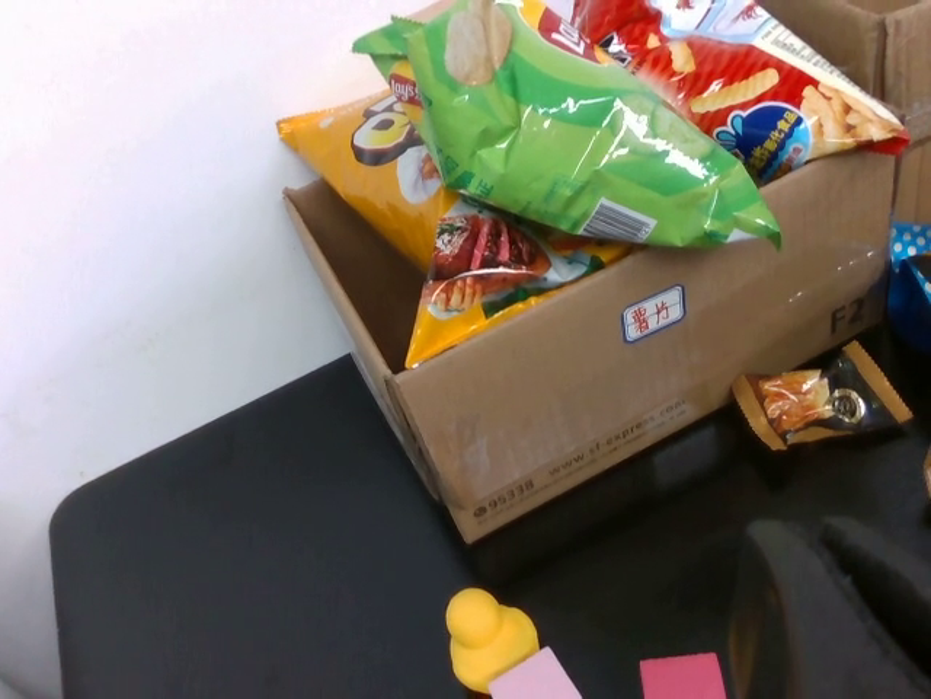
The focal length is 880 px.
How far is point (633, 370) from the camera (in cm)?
48.6
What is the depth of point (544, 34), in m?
0.39
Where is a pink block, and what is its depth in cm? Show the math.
Pixel: (687, 676)
Edges: (642, 675), (720, 675)
Size in the image = 720 - 642 = 78 px
True size ≈ 3.7 cm
Depth = focal length × true size / size in the image = 880 × 3.7 / 78 = 41.7 cm
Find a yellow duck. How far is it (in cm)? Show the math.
Pixel: (492, 634)
Edges: (453, 659), (513, 609)
Size in the image = √((513 - 453)² + (659 - 609)²) = 78 px
True size ≈ 4.0 cm
Depth = focal length × true size / size in the image = 880 × 4.0 / 78 = 45.1 cm
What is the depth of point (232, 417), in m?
0.66
